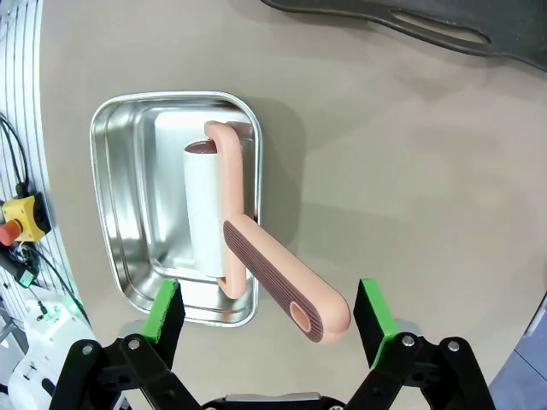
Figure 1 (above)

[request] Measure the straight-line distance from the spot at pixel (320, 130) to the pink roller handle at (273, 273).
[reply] 130 millimetres
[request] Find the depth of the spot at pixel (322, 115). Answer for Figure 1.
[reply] 229 millimetres
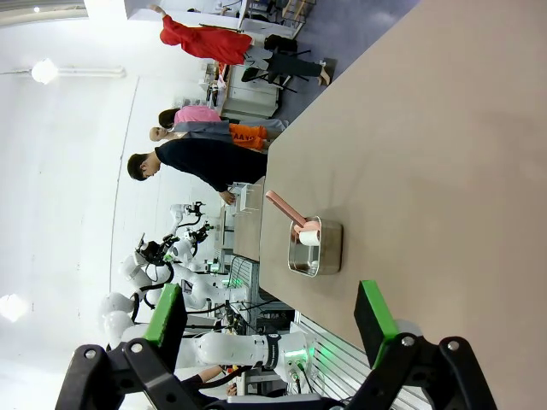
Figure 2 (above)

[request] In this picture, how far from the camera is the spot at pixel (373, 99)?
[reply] 555 millimetres
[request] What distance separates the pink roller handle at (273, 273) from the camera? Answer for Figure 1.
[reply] 150 millimetres
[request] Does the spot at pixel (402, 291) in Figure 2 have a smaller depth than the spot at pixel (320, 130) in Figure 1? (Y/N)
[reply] N
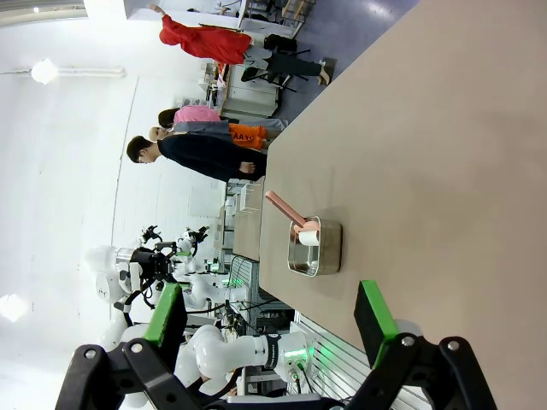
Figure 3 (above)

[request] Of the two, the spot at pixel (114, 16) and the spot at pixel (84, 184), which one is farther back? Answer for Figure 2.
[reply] the spot at pixel (84, 184)
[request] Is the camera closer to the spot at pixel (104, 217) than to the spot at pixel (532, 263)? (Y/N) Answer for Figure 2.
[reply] N
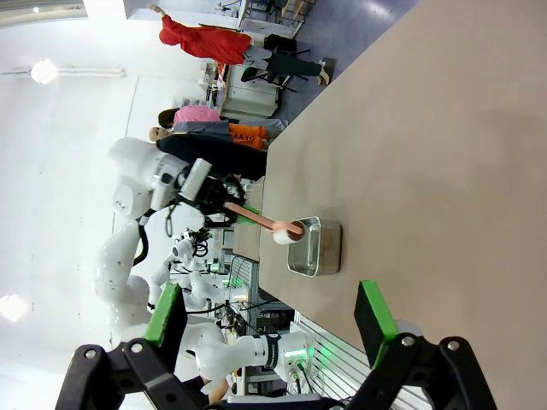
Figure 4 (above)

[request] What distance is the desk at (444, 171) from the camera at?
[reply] 372 millimetres
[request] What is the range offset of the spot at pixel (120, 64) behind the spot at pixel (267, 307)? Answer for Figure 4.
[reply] 2337 millimetres
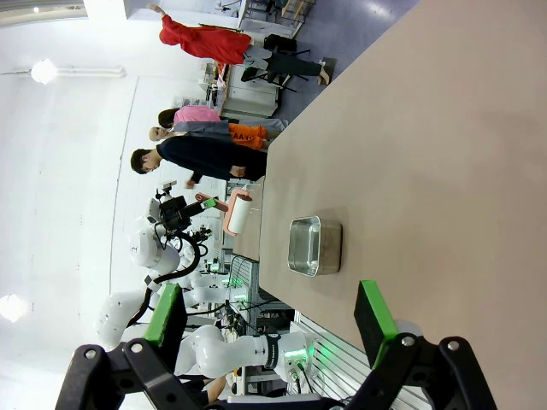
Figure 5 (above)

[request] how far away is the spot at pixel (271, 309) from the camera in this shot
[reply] 2396 millimetres
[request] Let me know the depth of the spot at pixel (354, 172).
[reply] 613 millimetres
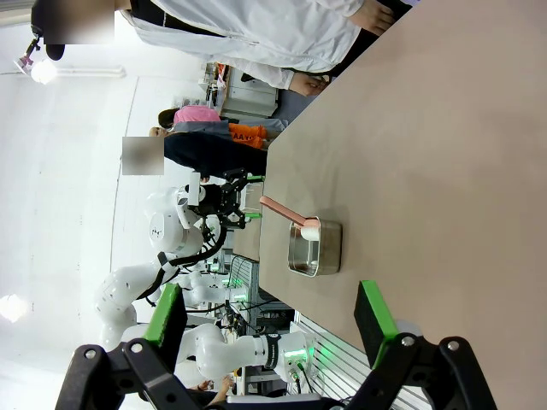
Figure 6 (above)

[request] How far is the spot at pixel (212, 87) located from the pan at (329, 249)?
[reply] 4903 millimetres
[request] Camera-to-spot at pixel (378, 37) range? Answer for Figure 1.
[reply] 200 millimetres
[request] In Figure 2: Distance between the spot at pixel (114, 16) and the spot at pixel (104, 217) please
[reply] 3121 millimetres
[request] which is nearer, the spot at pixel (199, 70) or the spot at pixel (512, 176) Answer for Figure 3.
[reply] the spot at pixel (512, 176)
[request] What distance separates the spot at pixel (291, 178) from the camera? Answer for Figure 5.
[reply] 988 millimetres
